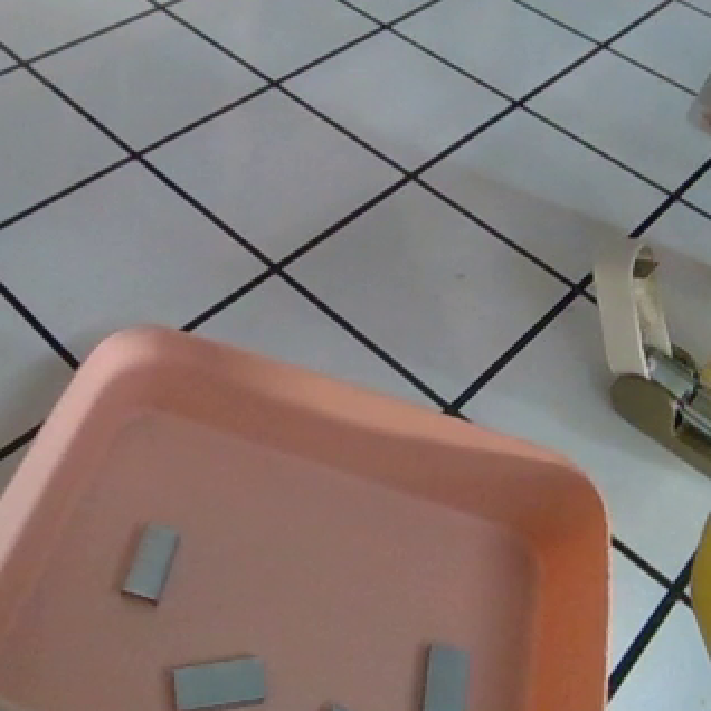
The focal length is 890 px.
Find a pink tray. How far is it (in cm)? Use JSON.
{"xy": [361, 528], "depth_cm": 31.6}
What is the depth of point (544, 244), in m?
0.430
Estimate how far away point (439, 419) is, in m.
0.304
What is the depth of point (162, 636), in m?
0.283
